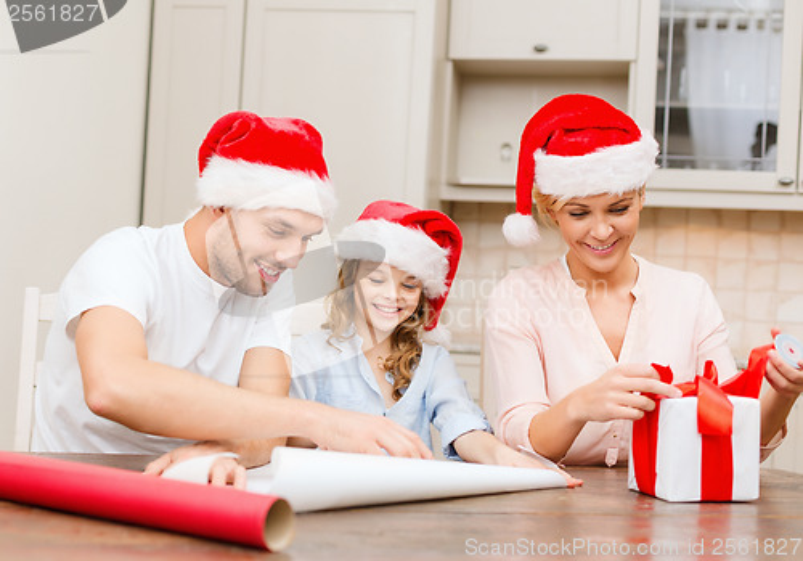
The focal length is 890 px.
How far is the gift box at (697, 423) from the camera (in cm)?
100.2
